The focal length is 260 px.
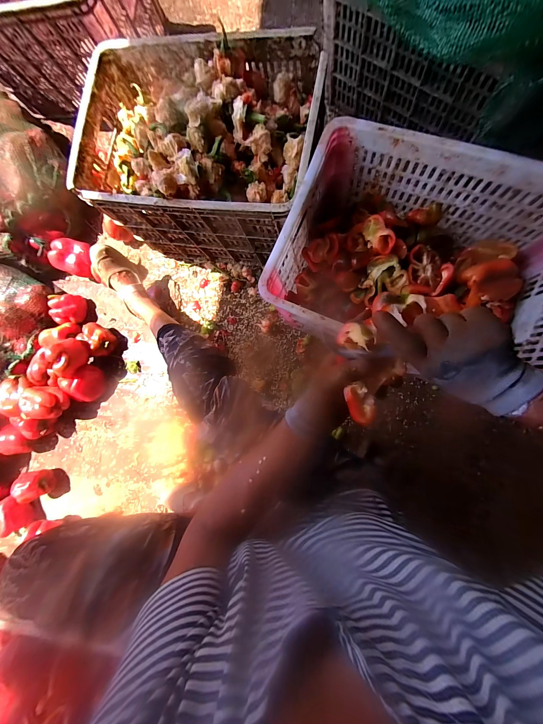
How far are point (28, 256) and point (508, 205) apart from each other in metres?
1.29

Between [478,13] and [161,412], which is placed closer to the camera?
[478,13]

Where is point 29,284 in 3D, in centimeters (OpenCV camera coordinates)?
(-77.0, -25.0, 83.7)

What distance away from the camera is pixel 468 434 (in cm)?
65.8

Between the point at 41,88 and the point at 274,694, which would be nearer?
the point at 274,694

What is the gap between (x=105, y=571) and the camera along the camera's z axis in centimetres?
40.9

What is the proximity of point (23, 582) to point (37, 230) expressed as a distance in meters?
0.92

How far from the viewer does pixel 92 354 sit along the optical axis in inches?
32.05

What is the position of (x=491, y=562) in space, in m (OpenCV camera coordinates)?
(0.552, 0.502, 0.642)

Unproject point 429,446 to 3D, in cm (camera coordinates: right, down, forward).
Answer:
(42.4, 22.4, 68.3)

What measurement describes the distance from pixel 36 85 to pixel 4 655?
1.54m

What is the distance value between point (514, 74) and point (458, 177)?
0.545ft

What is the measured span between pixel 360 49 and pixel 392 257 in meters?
0.51

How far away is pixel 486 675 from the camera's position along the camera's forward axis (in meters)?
0.14

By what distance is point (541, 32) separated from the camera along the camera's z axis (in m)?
0.35

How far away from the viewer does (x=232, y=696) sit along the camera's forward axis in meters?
0.16

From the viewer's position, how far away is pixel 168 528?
0.50m

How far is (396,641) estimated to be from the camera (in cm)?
17.3

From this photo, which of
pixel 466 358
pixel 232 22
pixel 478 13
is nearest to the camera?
pixel 466 358

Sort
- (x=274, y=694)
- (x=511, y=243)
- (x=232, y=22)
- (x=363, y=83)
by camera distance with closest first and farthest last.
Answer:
1. (x=274, y=694)
2. (x=511, y=243)
3. (x=363, y=83)
4. (x=232, y=22)

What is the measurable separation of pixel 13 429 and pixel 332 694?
1079 millimetres

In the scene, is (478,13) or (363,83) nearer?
(478,13)

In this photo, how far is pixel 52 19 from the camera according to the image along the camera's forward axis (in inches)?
25.88
